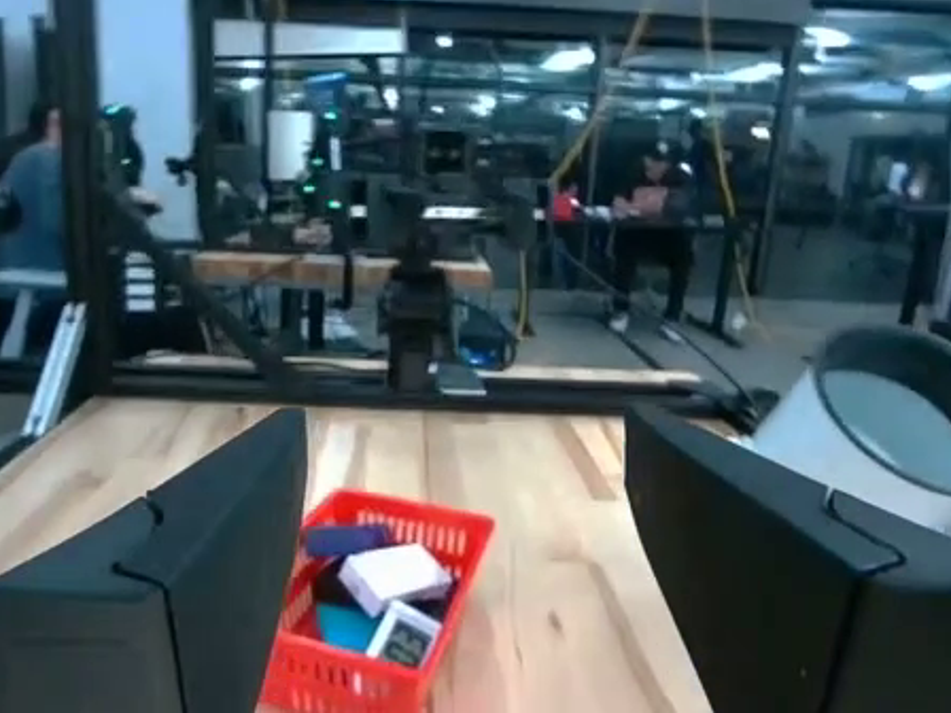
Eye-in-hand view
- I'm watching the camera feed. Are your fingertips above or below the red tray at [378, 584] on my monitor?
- The fingertips appear above the red tray at [378, 584] in the shot.
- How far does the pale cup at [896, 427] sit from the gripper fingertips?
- Close to 15.8 inches.
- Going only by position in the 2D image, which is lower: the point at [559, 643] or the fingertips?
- The point at [559, 643] is lower in the 2D image.
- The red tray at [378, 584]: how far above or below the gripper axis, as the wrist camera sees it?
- Just 8.6 inches down.
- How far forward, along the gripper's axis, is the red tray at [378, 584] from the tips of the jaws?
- Around 8.5 inches forward.
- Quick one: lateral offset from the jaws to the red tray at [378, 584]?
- I'd say 1.2 inches to the left.
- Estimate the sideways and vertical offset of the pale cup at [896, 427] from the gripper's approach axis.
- Shift 10.7 inches to the right and 5.6 inches down.
